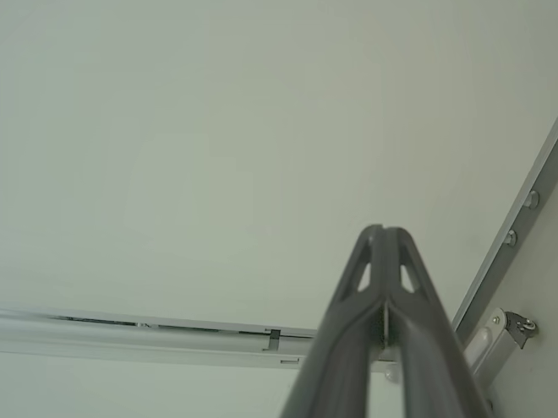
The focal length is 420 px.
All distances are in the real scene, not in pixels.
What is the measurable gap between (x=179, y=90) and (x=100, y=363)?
0.468 meters

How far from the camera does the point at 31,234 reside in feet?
2.506

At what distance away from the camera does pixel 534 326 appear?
64.2cm

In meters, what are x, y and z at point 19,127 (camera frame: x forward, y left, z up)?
(0.654, 0.357, 0.115)

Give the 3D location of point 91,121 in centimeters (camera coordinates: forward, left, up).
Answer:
(64.5, 25.8, 12.5)

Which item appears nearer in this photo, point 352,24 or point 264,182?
point 352,24

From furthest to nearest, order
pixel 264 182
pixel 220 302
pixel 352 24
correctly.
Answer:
pixel 220 302 > pixel 264 182 > pixel 352 24

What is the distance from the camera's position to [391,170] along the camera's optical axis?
0.652 m

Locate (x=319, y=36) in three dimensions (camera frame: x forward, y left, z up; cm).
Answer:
(55.2, -5.4, 23.2)

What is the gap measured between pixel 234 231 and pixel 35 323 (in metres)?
0.376

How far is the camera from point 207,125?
0.640m

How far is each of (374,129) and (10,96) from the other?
0.501 m

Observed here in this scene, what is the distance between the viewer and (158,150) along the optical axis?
66.7 cm

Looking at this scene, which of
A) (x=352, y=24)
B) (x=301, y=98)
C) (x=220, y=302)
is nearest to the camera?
(x=352, y=24)

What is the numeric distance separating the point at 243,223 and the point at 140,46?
1.012ft

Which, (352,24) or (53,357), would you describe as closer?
(352,24)

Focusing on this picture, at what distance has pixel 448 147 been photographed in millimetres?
615

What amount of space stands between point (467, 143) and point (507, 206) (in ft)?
0.509

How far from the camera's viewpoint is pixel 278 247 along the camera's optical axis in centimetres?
76.3

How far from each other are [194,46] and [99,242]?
38.4 cm

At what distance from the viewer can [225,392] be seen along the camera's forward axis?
73.2 centimetres

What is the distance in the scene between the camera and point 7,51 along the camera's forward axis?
1.947 feet

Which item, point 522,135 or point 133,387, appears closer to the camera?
point 522,135
